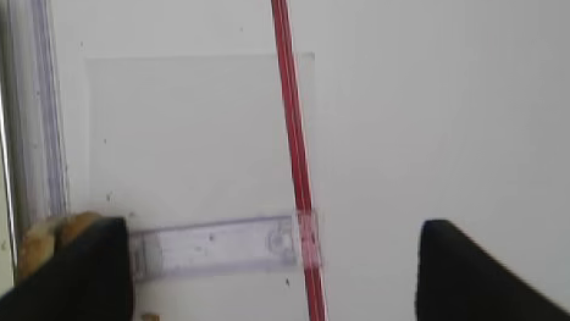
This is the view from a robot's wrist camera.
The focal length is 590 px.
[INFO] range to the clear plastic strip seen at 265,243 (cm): 39.7
